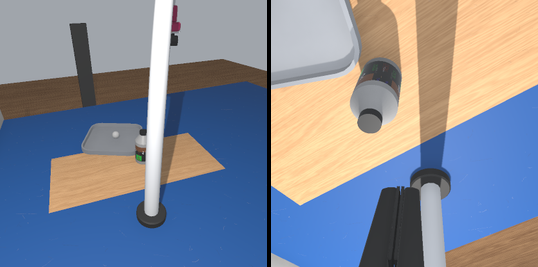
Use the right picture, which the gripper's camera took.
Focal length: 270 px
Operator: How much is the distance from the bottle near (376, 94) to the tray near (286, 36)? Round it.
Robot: 18 centimetres
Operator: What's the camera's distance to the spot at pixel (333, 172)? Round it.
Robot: 59 centimetres
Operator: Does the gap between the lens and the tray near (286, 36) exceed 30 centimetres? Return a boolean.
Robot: True
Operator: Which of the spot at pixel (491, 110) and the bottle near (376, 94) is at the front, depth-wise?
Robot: The bottle near (376, 94)
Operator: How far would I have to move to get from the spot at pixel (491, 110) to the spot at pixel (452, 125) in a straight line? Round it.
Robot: 8 centimetres
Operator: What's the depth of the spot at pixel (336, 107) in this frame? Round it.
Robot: 49 centimetres
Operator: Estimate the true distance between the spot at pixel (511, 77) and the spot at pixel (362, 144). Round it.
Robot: 31 centimetres
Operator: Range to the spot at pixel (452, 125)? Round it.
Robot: 50 centimetres
